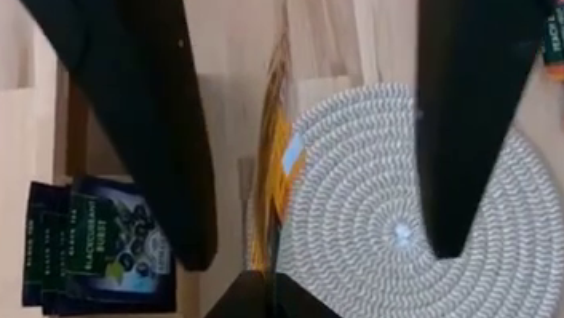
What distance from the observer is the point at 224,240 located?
1.075 ft

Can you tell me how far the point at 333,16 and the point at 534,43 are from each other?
308mm

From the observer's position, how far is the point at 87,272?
25.5cm

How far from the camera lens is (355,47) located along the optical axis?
0.365m

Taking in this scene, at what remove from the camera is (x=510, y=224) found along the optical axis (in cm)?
33.6

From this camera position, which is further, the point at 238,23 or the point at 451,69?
the point at 238,23

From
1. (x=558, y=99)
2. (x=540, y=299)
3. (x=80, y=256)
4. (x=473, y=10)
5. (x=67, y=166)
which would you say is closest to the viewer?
(x=473, y=10)

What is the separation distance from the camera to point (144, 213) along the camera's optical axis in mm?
289

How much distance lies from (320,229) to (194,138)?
0.249 m

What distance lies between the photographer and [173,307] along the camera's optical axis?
0.285 metres

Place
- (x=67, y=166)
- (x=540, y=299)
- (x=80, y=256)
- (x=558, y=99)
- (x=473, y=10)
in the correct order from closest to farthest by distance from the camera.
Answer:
(x=473, y=10) → (x=80, y=256) → (x=67, y=166) → (x=540, y=299) → (x=558, y=99)

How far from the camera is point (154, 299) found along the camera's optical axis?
0.917ft

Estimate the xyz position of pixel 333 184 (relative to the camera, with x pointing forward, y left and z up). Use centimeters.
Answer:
(33.6, -3.2, -1.7)

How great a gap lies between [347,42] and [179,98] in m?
0.296

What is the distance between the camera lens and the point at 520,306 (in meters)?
0.324

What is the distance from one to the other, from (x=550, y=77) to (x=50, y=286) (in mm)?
337

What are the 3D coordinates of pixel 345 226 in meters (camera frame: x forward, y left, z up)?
(0.330, -0.039, -0.043)

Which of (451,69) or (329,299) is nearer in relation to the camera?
(451,69)

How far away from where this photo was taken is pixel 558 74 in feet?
1.196

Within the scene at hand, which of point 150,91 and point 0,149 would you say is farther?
point 0,149

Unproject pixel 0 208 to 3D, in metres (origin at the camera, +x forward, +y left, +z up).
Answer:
(0.324, 0.187, -0.032)

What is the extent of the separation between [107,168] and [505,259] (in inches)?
10.08

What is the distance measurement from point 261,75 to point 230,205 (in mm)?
90
